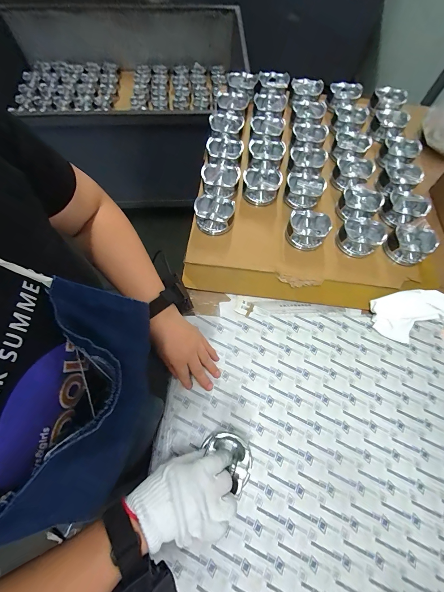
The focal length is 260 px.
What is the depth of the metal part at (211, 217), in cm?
55.0
